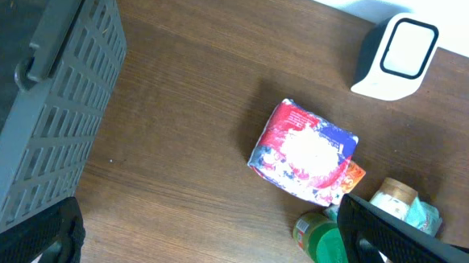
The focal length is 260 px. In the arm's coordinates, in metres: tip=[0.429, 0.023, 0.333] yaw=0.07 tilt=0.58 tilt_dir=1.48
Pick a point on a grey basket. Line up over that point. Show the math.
Grey basket: pixel (29, 122)
Spot straight below the gripper: (190, 162)
Offset right in the picture ~ -0.123 m
Offset up in the picture ~ 0.040 m
Picture right, in the arm's axes = (cos(yaw), sin(yaw)) = (cos(0.07), sin(0.07)) = (0.998, 0.070)
Picture up, in the arm's axes = (-sin(yaw), cos(yaw)) = (-0.070, 0.998)
Move = offset right * picture right + offset up * picture up = -0.123 * (0.998, 0.070) + 0.040 * (-0.070, 0.998) = (-0.126, 0.031) m
Goal = tip + move = (0.429, 0.023) + (-0.126, 0.031) = (0.303, 0.054) m
Length of the move = sqrt((-0.126)**2 + 0.031**2) = 0.130 m
Lined up to begin with (within 0.02 m)? 0.130 >= 0.02, so no
